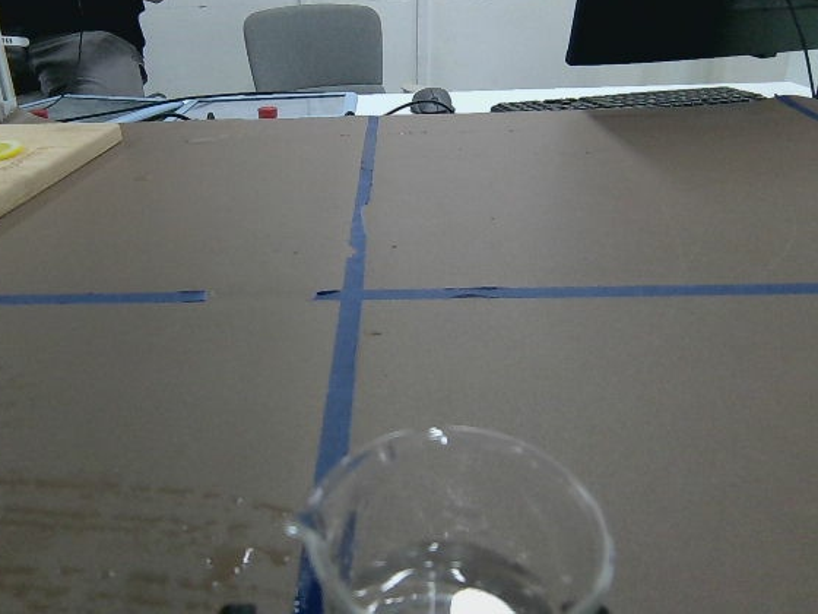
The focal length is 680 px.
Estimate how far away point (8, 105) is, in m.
0.679
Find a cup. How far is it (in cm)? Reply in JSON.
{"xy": [450, 519], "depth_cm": 19.3}
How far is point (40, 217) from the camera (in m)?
0.444
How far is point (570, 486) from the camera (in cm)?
20.3
